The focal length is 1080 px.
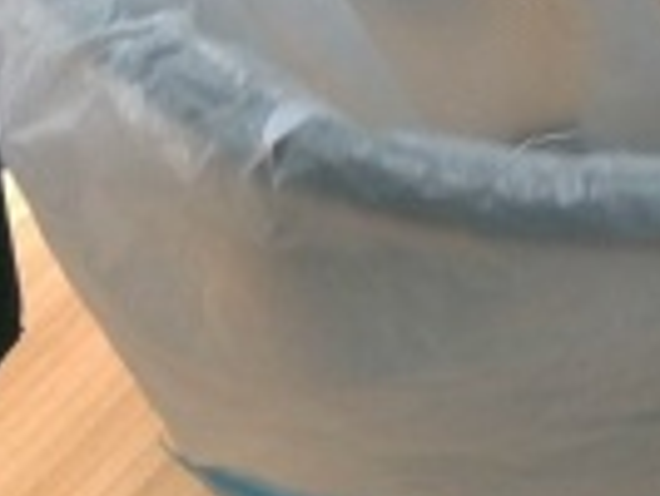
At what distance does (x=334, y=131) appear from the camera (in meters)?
0.135

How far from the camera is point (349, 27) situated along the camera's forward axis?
0.292 meters

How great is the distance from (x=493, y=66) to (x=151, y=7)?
247 mm

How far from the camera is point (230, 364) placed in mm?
184

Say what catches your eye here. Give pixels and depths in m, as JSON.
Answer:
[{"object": "liner", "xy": [588, 354], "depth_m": 0.150}]

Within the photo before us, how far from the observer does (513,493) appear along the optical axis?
20.1cm

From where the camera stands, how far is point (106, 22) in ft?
0.496

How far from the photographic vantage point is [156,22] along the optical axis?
5.88 inches

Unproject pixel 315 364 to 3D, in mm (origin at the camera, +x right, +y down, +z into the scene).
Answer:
(-2, 17, 170)

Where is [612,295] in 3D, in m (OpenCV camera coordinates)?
(0.036, 0.006, 0.135)

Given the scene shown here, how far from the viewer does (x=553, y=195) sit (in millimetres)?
126

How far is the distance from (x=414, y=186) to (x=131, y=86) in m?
0.042

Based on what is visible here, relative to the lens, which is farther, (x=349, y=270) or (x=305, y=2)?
(x=305, y=2)

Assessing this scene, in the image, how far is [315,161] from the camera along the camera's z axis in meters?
0.135

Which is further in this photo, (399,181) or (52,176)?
(52,176)

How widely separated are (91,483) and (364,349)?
0.282 metres
